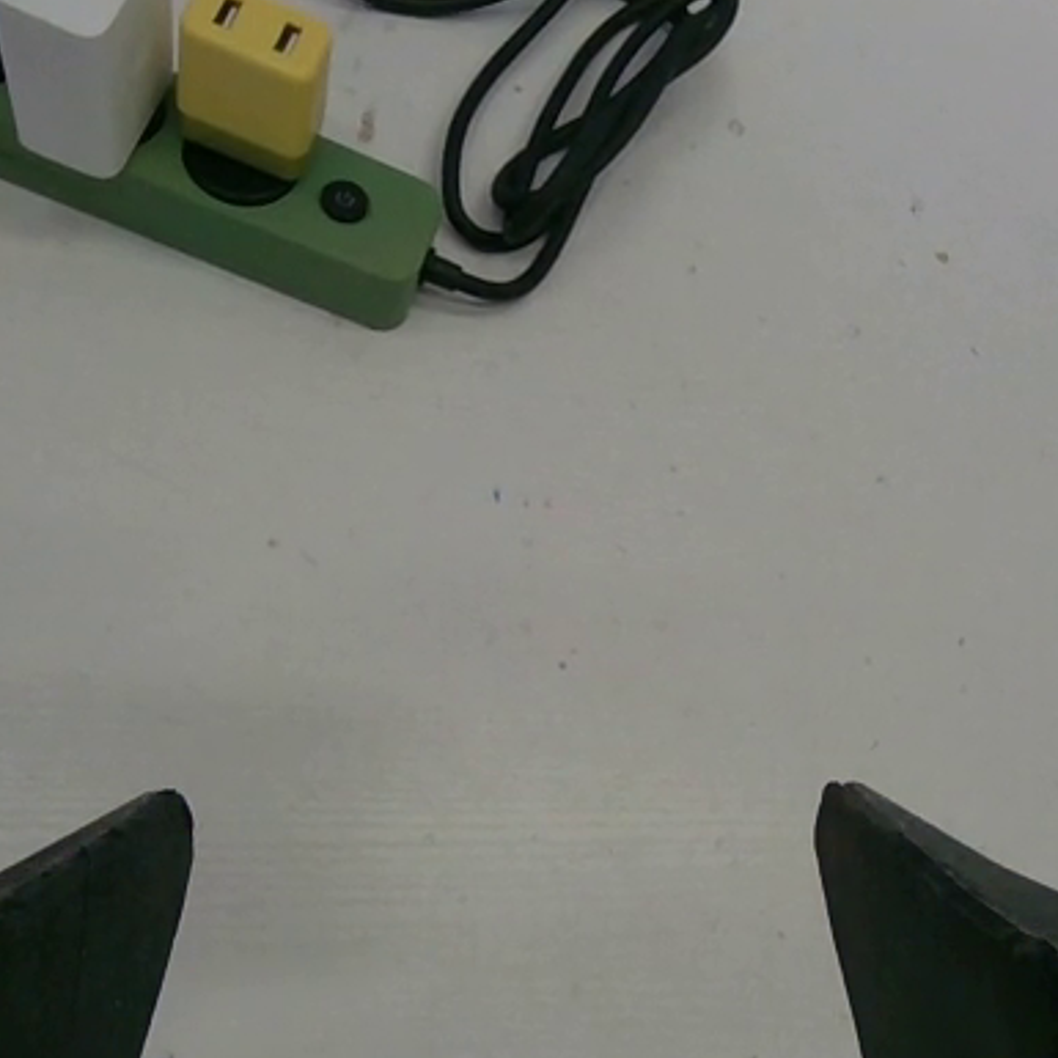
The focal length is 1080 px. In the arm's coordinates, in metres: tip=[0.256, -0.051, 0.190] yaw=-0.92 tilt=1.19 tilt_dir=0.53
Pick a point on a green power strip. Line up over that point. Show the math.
Green power strip: at (347, 265)
Where the gripper would land: (351, 902)
Gap right in the picture ≈ -0.017 m
Gap up in the picture ≈ 0.201 m
Picture right, in the arm's axes = (cos(yaw), sin(yaw)) = (cos(-0.92), sin(-0.92)) = (0.606, -0.796)
Picture up, in the arm's axes = (-sin(yaw), cos(yaw)) = (0.796, 0.606)
Move = gap right × picture right + gap up × picture up = -0.017 × (0.606, -0.796) + 0.201 × (0.796, 0.606) = (0.150, 0.135) m
Target = tip + move = (0.256, -0.051) + (0.150, 0.135) = (0.406, 0.084) m
Distance to move = √(0.150² + 0.135²) = 0.202 m
Already lined up (within 0.02 m)? 0.202 ≥ 0.02, so no
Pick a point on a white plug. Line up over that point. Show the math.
White plug: at (86, 23)
Where the gripper would land: (351, 902)
Gap right in the picture ≈ -0.093 m
Gap up in the picture ≈ 0.218 m
Picture right, in the arm's axes = (cos(yaw), sin(yaw)) = (cos(-0.92), sin(-0.92)) = (0.606, -0.796)
Picture up, in the arm's axes = (-sin(yaw), cos(yaw)) = (0.796, 0.606)
Move = gap right × picture right + gap up × picture up = -0.093 × (0.606, -0.796) + 0.218 × (0.796, 0.606) = (0.117, 0.206) m
Target = tip + move = (0.256, -0.051) + (0.117, 0.206) = (0.373, 0.155) m
Distance to move = √(0.117² + 0.206²) = 0.237 m
Already lined up (within 0.02 m)? 0.237 ≥ 0.02, so no
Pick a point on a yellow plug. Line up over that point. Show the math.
Yellow plug: at (251, 94)
Where the gripper would land: (351, 902)
Gap right in the picture ≈ -0.051 m
Gap up in the picture ≈ 0.230 m
Picture right, in the arm's axes = (cos(yaw), sin(yaw)) = (cos(-0.92), sin(-0.92)) = (0.606, -0.796)
Picture up, in the arm's axes = (-sin(yaw), cos(yaw)) = (0.796, 0.606)
Move = gap right × picture right + gap up × picture up = -0.051 × (0.606, -0.796) + 0.230 × (0.796, 0.606) = (0.152, 0.180) m
Target = tip + move = (0.256, -0.051) + (0.152, 0.180) = (0.408, 0.129) m
Distance to move = √(0.152² + 0.180²) = 0.236 m
Already lined up (within 0.02 m)? 0.236 ≥ 0.02, so no
